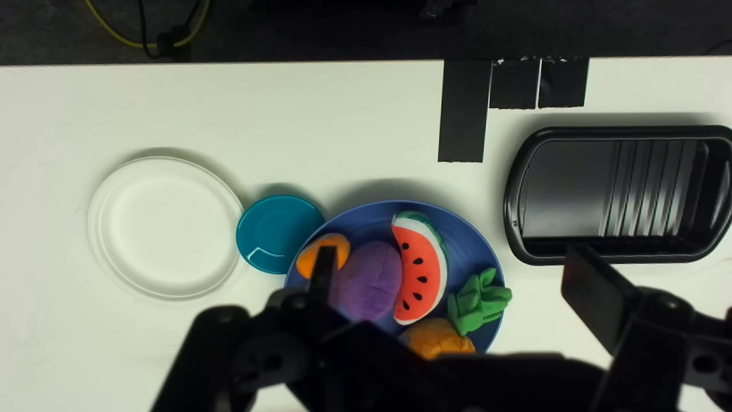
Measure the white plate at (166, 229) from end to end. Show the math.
True size ≈ 16.0 cm
Endpoints: (87, 228), (236, 228)
Apparent size = 236 − 87 = 149 px
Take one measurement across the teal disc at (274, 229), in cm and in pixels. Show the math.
True size ≈ 9.6 cm
Endpoints: (249, 263), (299, 197)
Apparent size = √((299 − 249)² + (263 − 197)²) = 83 px
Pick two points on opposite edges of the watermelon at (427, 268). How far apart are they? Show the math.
True size ≈ 4.7 cm
Endpoints: (403, 269), (447, 268)
Apparent size = √((447 − 403)² + (269 − 268)²) = 44 px
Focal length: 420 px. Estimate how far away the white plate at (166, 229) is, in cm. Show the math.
Distance from the camera = focal length × true size ÷ apparent size = 420 × 16.0 ÷ 149 = 45.1 cm
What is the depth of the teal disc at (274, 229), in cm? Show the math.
Distance from the camera = focal length × true size ÷ apparent size = 420 × 9.6 ÷ 83 = 48.6 cm
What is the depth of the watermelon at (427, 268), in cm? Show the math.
Distance from the camera = focal length × true size ÷ apparent size = 420 × 4.7 ÷ 44 = 44.9 cm
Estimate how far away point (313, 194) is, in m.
0.472
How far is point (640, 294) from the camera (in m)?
0.124
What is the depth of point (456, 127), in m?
0.454
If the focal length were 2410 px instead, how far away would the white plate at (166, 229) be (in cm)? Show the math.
Distance from the camera = focal length × true size ÷ apparent size = 2410 × 16.0 ÷ 149 = 258.8 cm
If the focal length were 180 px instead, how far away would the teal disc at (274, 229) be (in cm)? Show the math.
Distance from the camera = focal length × true size ÷ apparent size = 180 × 9.6 ÷ 83 = 20.8 cm
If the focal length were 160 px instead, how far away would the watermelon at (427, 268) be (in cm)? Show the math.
Distance from the camera = focal length × true size ÷ apparent size = 160 × 4.7 ÷ 44 = 17.1 cm
